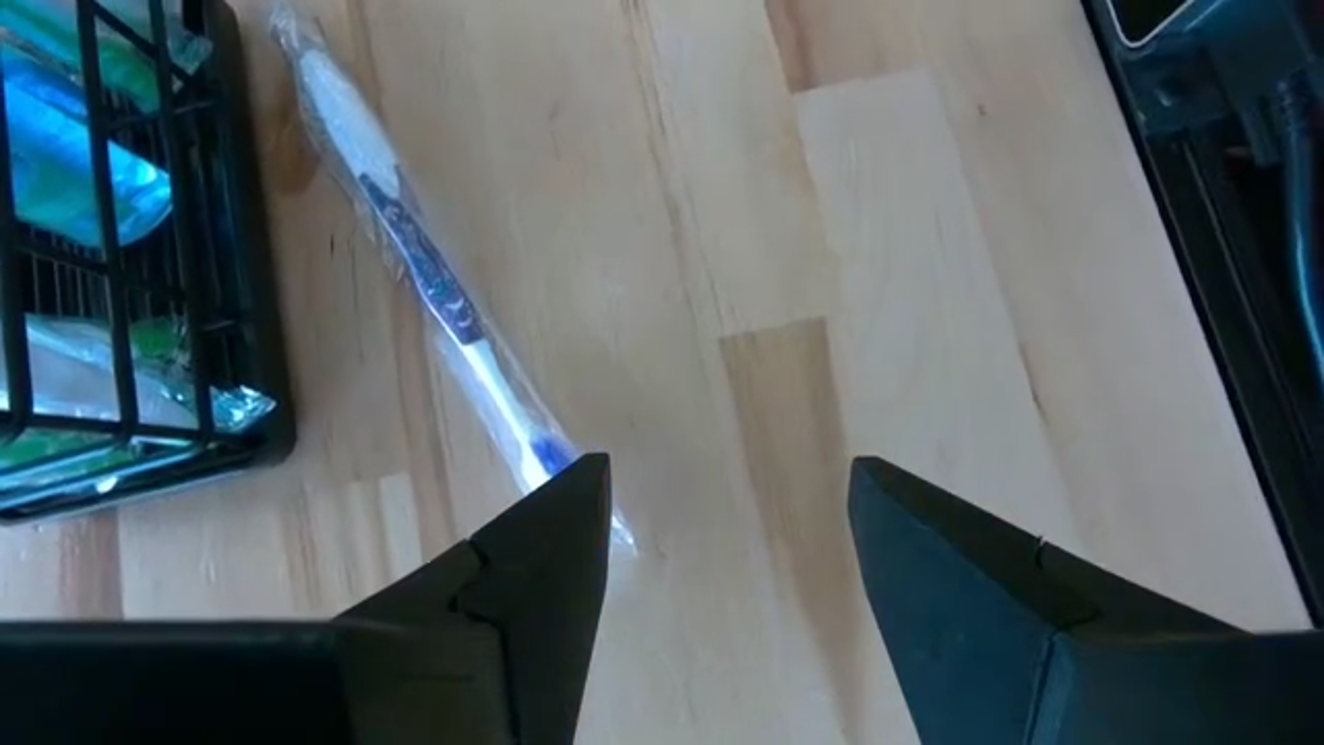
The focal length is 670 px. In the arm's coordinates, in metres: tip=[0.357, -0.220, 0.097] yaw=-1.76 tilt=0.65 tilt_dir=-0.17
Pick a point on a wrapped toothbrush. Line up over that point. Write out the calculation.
Wrapped toothbrush: at (425, 292)
Going straight down, the gripper lands at: (707, 533)
Offset right in the picture ≈ -0.082 m
Offset up in the picture ≈ 0.069 m
Picture right, in the arm's axes = (cos(yaw), sin(yaw)) = (cos(-1.76), sin(-1.76)) = (-0.188, -0.982)
Picture up, in the arm's axes = (-sin(yaw), cos(yaw)) = (0.982, -0.188)
Move = offset right * picture right + offset up * picture up = -0.082 * (-0.188, -0.982) + 0.069 * (0.982, -0.188) = (0.083, 0.068) m
Target = tip + move = (0.357, -0.220) + (0.083, 0.068) = (0.440, -0.152) m
Distance to move = sqrt(0.083^2 + 0.068^2) = 0.107 m
Lined up before the move (within 0.02 m)? 0.107 >= 0.02, so no
